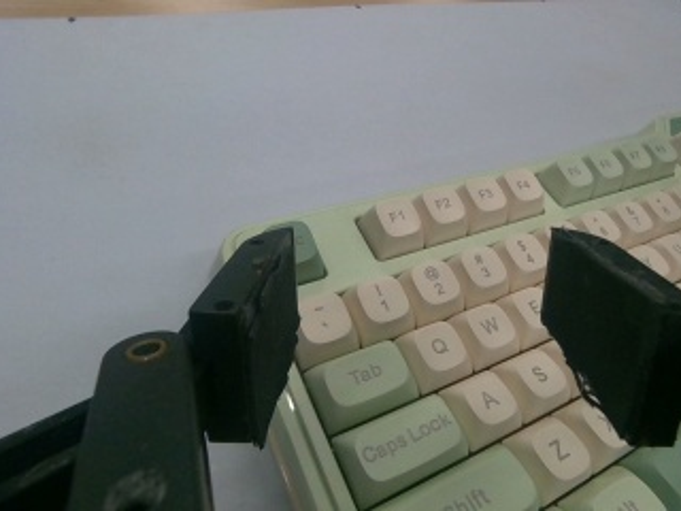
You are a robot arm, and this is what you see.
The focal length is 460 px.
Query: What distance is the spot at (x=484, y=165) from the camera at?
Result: 9.6 in
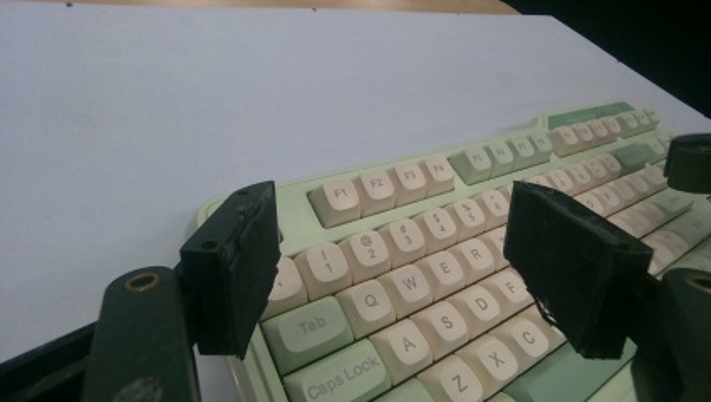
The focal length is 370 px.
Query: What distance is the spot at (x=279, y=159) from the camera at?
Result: 8.4 in
